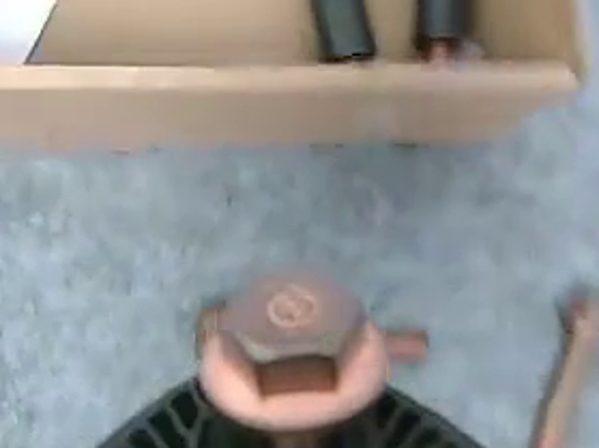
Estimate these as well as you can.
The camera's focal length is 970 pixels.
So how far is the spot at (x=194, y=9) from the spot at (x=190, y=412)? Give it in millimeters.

227 mm

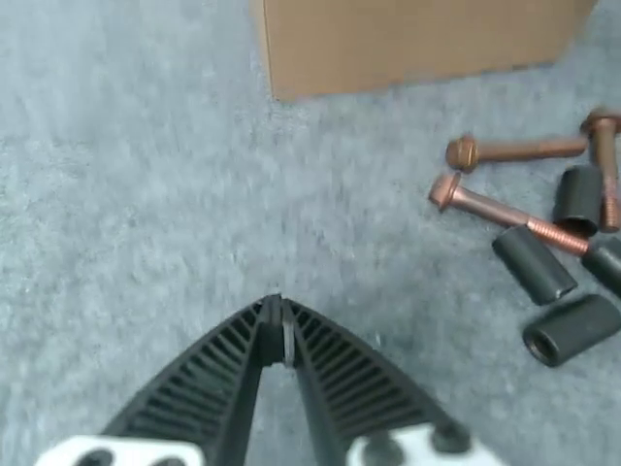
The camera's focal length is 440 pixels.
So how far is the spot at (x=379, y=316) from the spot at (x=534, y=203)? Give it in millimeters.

104 mm

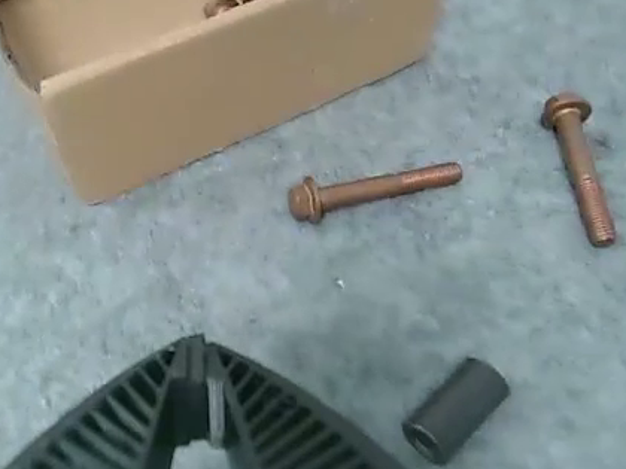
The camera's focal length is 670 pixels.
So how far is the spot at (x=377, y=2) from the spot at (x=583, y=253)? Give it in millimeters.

137 mm

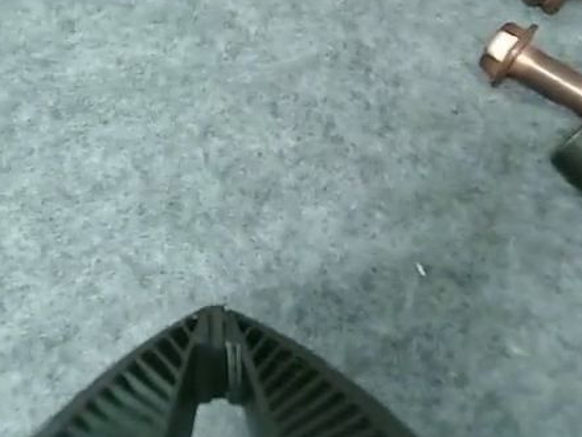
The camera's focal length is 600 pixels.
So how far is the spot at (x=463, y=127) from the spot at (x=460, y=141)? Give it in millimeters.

5 mm

